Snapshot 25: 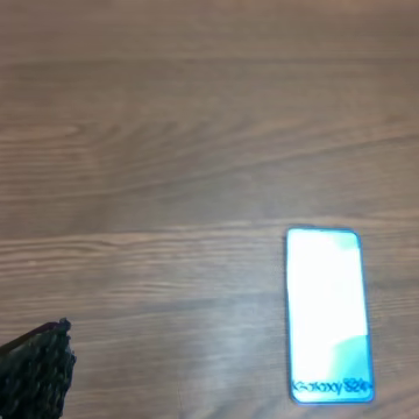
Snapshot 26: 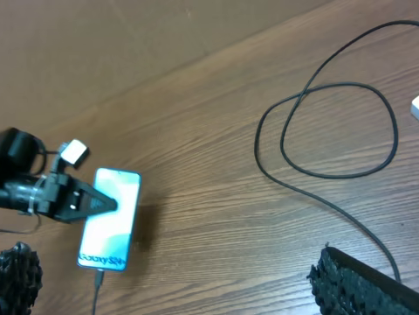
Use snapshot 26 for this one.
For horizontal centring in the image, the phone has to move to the right.
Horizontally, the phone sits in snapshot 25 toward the right.
